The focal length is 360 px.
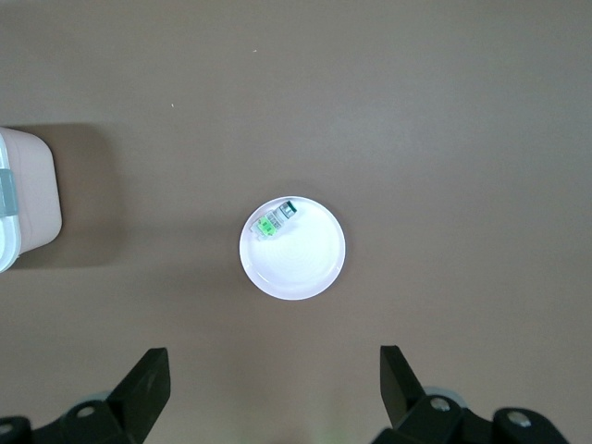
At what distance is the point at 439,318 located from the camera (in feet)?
2.14

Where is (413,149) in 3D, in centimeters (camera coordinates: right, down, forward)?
(19.8, -12.7, 61.0)

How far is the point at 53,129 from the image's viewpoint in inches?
24.60

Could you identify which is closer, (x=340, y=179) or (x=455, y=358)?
(x=340, y=179)

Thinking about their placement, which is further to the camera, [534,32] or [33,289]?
[33,289]

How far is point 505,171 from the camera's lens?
2.001 ft

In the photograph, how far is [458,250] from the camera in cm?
63.2

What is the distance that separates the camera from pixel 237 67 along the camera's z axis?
0.60m

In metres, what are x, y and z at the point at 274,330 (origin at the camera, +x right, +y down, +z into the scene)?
(-0.044, 0.200, 0.666)

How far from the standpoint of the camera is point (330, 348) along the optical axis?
668mm

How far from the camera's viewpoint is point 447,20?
578 mm

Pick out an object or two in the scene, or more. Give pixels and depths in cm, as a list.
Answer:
- pink plate (309, 268): 64.2 cm

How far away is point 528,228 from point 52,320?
0.90 meters

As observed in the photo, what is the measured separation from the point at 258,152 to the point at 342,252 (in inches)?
8.92

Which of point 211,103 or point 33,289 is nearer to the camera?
point 211,103

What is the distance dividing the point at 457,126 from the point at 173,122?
0.48 m

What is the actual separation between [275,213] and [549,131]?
0.48 m

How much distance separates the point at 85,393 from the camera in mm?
698
